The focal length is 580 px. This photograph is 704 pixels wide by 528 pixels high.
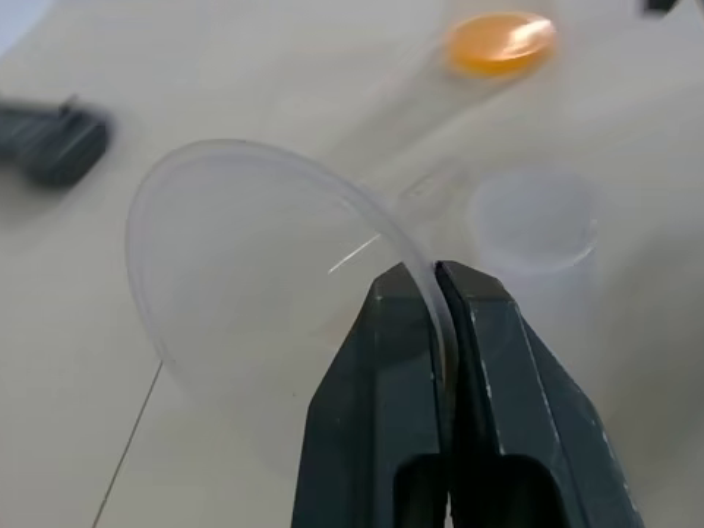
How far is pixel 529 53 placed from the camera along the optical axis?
1.625 ft

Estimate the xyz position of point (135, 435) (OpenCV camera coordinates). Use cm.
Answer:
(-12.1, 9.6, 33.2)

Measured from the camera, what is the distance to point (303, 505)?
0.058 m

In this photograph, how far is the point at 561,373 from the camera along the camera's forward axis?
0.066 m

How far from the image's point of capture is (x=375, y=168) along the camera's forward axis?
45.0 cm

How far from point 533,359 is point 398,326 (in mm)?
16

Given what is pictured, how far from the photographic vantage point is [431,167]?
438mm

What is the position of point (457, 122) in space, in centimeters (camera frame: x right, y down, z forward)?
(8.7, -11.8, 47.1)

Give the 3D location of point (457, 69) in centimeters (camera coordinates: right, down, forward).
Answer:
(9.8, -18.1, 52.6)

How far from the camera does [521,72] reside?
1.634 feet

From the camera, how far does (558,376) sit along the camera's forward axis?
65mm

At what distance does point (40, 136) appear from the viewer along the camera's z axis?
1.727 ft

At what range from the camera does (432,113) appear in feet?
1.602
